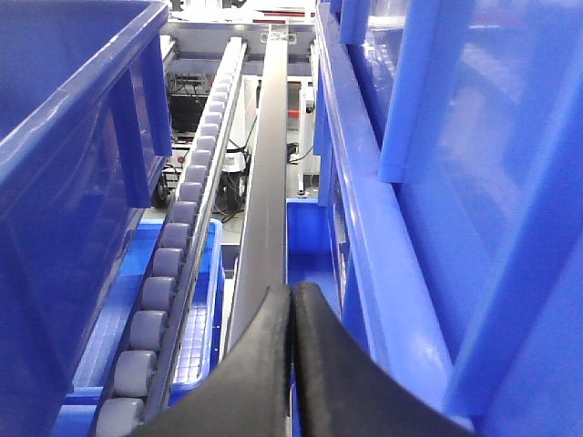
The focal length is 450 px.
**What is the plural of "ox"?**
Oxen

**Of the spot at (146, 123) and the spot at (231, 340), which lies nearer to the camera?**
spot at (231, 340)

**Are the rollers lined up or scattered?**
The rollers are lined up in a row.

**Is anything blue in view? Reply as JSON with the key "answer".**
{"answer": "yes"}

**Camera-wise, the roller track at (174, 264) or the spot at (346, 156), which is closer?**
spot at (346, 156)

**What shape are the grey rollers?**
The grey rollers are short, rounded cylinders.

